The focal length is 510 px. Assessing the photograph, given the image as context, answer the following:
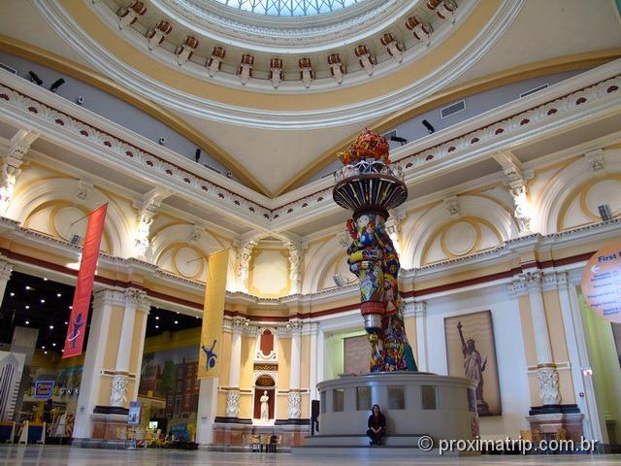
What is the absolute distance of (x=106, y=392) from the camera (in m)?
14.6

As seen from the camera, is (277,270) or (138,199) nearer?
(138,199)

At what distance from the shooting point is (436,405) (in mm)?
8969

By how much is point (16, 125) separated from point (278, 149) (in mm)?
9671

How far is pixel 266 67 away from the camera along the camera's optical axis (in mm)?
19938

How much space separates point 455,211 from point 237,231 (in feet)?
28.2

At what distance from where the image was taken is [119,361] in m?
15.1

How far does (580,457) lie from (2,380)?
652 inches

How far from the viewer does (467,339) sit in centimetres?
1532

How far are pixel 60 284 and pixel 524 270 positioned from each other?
15276 millimetres

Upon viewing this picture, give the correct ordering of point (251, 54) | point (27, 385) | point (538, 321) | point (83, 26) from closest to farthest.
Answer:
point (538, 321) < point (83, 26) < point (251, 54) < point (27, 385)

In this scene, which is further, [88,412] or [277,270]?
[277,270]

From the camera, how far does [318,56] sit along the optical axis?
19.5 m

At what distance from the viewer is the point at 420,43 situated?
17.9m

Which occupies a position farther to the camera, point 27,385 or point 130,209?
point 27,385

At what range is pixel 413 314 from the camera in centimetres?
1655

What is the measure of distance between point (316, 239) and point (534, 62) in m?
9.88

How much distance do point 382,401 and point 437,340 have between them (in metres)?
7.41

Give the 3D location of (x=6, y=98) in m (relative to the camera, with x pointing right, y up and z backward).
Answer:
(-8.06, 3.56, -13.42)

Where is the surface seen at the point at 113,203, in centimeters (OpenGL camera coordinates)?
(-645, 97, -1655)

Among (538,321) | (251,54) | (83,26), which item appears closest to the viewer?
(538,321)

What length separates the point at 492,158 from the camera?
15164 mm

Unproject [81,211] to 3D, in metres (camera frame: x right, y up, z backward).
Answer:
(-7.14, 0.68, -15.76)
